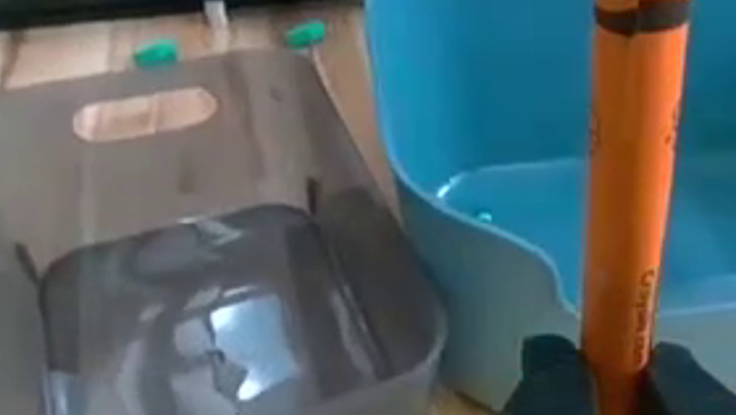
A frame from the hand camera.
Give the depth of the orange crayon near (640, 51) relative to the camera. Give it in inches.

Approximately 3.0 in.

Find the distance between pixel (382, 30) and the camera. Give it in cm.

36.2 cm.

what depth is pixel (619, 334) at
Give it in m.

About 0.092 m.

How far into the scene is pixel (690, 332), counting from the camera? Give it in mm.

About 277 mm.

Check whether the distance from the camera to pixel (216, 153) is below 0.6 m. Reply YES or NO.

YES

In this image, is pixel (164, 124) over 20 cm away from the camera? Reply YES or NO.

YES

